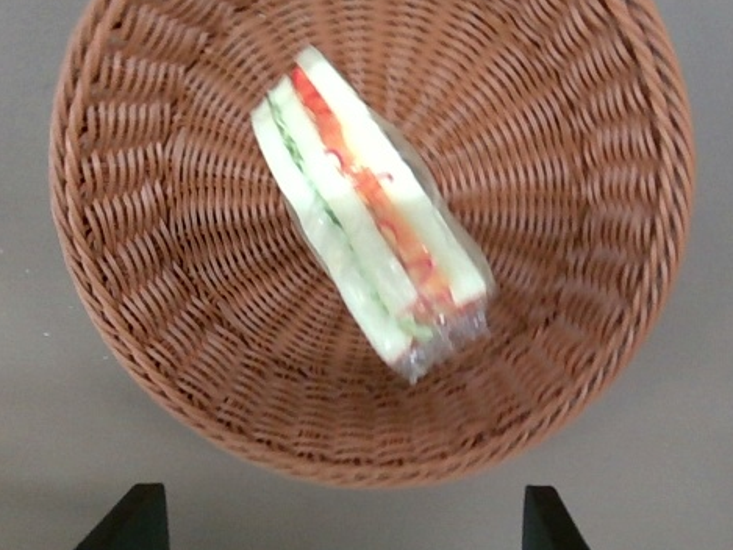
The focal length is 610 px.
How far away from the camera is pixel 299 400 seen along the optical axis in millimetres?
339

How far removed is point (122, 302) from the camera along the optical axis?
0.306 m

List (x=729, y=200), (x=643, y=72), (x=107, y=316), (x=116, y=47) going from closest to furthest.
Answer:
(x=643, y=72) < (x=116, y=47) < (x=107, y=316) < (x=729, y=200)

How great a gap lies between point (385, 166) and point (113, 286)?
0.504ft

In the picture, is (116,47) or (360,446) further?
(360,446)

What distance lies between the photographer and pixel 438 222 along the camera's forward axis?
0.225m

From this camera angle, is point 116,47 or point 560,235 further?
point 560,235

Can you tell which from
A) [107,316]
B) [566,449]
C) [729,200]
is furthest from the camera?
[566,449]

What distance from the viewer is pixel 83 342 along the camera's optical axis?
1.180 feet

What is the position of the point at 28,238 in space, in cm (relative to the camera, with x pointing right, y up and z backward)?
(-18.7, 2.0, -34.5)

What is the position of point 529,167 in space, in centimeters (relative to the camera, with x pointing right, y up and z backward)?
(8.3, 5.4, -30.8)

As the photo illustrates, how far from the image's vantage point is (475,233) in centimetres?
31.8

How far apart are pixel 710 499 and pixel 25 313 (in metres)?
0.431

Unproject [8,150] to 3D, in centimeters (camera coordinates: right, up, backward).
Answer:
(-19.0, 6.6, -33.4)

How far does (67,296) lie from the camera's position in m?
0.353

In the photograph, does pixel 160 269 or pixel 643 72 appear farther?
pixel 160 269

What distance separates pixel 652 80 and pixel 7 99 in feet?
1.037

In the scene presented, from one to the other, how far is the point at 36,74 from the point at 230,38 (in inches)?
4.16

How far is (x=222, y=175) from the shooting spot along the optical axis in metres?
0.318

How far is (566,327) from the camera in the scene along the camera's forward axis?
31.1 centimetres

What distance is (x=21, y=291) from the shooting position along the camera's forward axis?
1.160 ft

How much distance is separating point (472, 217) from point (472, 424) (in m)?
0.109

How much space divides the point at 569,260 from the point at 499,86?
0.318 ft
